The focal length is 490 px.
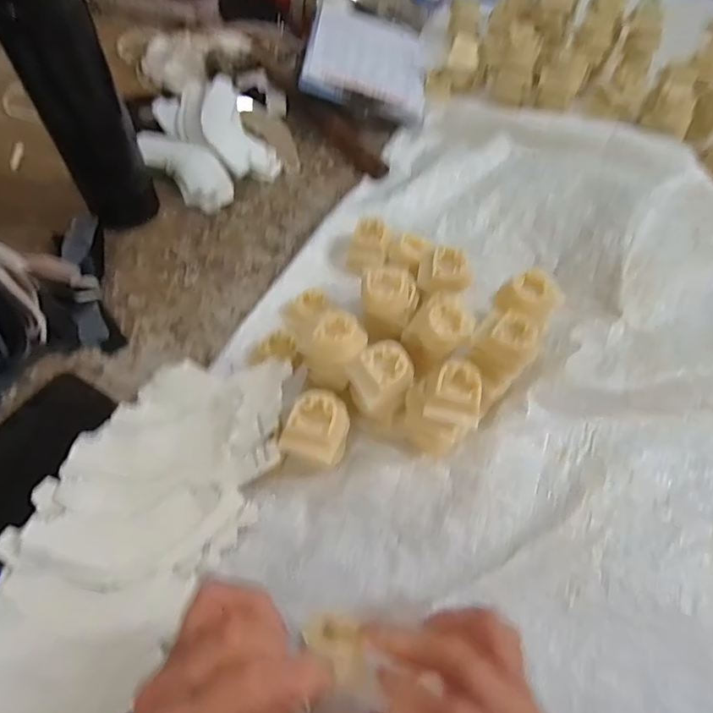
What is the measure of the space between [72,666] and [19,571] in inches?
2.66

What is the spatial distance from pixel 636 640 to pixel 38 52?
0.584 metres

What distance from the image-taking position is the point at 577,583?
0.339 meters

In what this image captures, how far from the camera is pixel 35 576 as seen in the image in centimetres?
31.9

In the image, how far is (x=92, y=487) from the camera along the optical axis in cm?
34.2

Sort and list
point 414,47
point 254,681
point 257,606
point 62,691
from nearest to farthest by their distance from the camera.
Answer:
point 254,681, point 257,606, point 62,691, point 414,47

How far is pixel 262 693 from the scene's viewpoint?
8.40 inches

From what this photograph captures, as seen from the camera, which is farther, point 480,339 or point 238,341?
point 238,341

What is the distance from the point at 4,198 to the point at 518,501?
56.4 centimetres

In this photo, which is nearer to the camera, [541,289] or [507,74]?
[541,289]

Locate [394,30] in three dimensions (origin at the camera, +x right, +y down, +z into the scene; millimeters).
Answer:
(54, -460, 681)

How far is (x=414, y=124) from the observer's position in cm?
57.9

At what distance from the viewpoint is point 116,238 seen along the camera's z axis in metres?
0.476

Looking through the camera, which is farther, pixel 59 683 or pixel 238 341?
pixel 238 341

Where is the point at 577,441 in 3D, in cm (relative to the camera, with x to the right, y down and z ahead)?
(17.9, 6.8, 39.3)

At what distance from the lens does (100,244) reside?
1.505 ft

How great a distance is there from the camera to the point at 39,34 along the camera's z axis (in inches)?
13.80

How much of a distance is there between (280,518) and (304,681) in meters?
0.135

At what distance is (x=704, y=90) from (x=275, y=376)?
1.981ft

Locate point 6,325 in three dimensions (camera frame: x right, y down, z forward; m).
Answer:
(-0.260, -0.024, 0.376)

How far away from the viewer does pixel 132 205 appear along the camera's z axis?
47.9cm

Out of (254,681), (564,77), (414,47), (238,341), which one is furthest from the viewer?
(414,47)

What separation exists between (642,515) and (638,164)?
0.338 m
